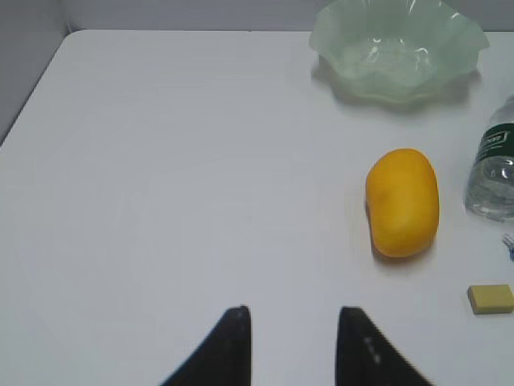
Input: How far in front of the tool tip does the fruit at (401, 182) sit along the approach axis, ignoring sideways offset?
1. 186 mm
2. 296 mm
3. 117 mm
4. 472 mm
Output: 2. 296 mm
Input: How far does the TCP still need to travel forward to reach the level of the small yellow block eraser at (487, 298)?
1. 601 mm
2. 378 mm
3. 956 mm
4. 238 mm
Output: 4. 238 mm
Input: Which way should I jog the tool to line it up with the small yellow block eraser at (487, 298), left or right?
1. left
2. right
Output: 2. right
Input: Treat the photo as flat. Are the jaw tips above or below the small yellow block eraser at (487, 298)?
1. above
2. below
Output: 2. below
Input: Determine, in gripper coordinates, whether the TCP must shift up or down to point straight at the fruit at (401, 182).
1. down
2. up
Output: 1. down
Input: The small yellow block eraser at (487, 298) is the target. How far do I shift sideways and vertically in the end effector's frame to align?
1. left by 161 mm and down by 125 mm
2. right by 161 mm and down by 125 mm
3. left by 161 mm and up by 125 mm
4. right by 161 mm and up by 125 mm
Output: 2. right by 161 mm and down by 125 mm
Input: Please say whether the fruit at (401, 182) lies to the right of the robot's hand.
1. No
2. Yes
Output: 2. Yes
